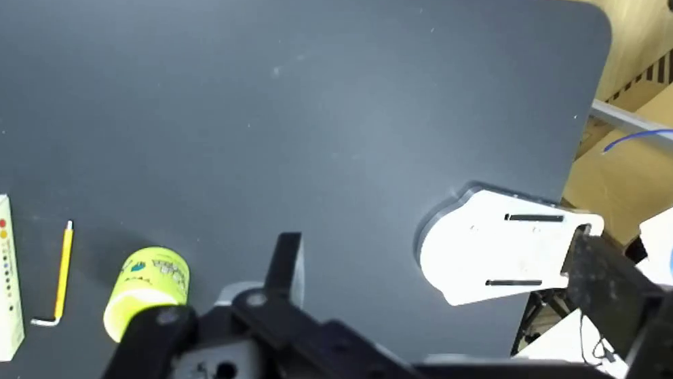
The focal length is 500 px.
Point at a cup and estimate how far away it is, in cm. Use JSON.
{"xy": [152, 281], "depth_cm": 56.9}
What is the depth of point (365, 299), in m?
0.742
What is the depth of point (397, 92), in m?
0.618
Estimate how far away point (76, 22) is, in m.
0.517
